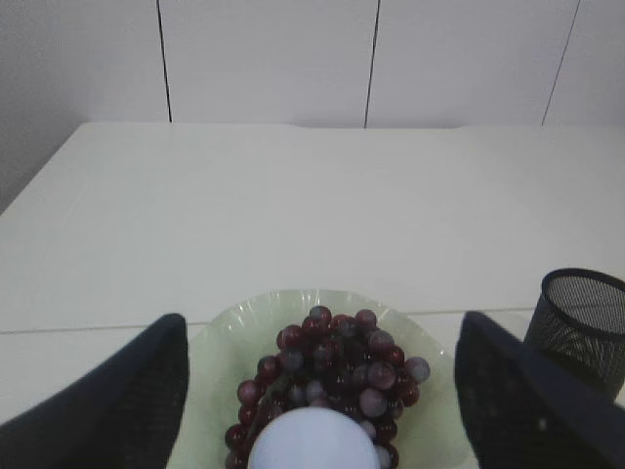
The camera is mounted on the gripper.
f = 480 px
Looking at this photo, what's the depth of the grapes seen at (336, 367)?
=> The camera depth at the grapes seen at (336, 367) is 0.357m.
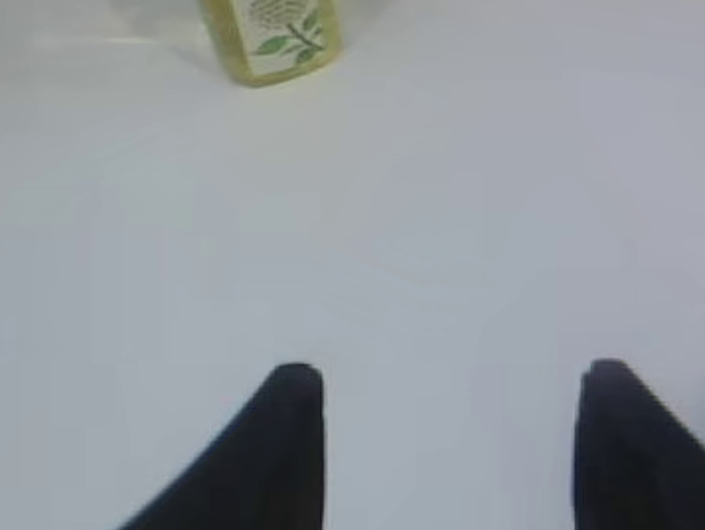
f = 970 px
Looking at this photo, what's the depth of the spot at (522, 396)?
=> The camera depth at the spot at (522, 396) is 0.382m.
